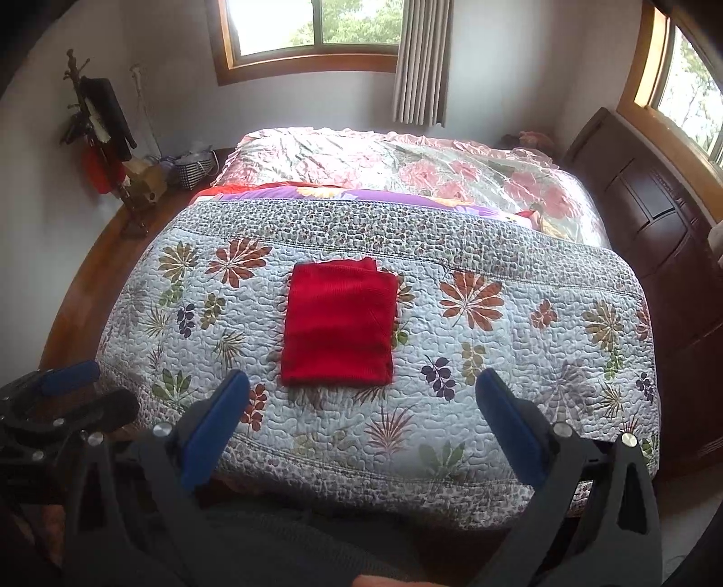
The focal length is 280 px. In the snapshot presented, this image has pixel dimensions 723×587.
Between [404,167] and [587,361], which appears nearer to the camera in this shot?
[587,361]

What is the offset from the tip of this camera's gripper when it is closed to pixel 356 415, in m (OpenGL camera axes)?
(-0.014, -0.160, -0.313)

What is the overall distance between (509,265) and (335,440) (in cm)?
50.9

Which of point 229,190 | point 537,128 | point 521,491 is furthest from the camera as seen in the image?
point 537,128

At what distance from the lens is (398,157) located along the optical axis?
1088 millimetres

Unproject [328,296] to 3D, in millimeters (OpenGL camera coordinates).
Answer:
(-68, 4, -531)

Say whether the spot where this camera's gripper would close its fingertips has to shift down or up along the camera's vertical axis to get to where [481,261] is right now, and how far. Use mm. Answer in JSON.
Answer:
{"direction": "up", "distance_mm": 118}

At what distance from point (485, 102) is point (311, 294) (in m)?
1.835

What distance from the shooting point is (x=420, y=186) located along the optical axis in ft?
3.219

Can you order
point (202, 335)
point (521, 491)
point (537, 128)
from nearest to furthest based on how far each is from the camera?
point (521, 491), point (202, 335), point (537, 128)

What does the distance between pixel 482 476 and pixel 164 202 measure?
2438 millimetres

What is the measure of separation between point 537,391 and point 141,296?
36.52 inches

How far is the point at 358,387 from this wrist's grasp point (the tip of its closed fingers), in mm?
355

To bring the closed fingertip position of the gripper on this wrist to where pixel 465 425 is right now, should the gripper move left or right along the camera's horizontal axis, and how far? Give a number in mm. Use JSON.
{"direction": "right", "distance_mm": 172}

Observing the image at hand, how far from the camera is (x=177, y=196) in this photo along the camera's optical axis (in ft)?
5.574

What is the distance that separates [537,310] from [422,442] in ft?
1.208

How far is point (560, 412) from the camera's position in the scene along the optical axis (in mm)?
417

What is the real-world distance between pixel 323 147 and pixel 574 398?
1279 mm

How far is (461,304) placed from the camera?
1.746 feet

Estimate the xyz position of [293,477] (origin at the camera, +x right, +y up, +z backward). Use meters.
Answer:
(-0.122, -0.309, -0.398)

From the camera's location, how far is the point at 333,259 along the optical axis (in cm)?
58.6

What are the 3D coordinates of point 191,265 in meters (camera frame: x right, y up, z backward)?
(-0.427, 0.083, -0.589)

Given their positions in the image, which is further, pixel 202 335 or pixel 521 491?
pixel 202 335

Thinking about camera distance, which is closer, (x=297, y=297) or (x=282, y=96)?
(x=297, y=297)

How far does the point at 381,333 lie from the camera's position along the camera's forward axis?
1.625 ft

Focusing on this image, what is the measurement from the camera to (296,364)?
473 millimetres

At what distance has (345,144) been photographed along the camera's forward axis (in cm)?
112.7
